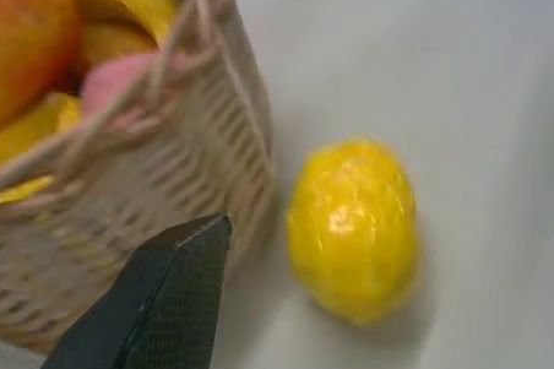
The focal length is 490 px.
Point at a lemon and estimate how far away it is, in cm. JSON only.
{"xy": [353, 229], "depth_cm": 17.2}
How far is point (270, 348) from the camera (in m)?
0.188
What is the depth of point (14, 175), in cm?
12.1
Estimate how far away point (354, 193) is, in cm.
17.8
